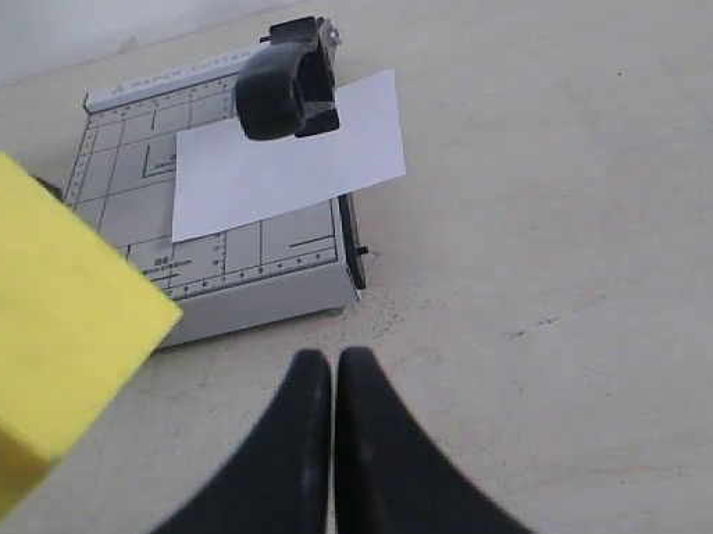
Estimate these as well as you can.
Query: How far off is the small plain white rectangular paper at <291, 160> from the spot at pixel <400, 238>?
Result: 0.078m
Query: How far away from the viewer does the small plain white rectangular paper at <291, 160> sit?
Result: 0.394m
Query: nearer the camera? the spot at pixel <377, 63> or the spot at pixel <652, 149>
Result: The spot at pixel <652, 149>
Query: Determine whether the spot at pixel <630, 426> is positioned at a distance of less than 0.4m from the camera.
Result: Yes
Query: Tell me the distance from the viewpoint to the spot at pixel <360, 180>.
Result: 0.369m
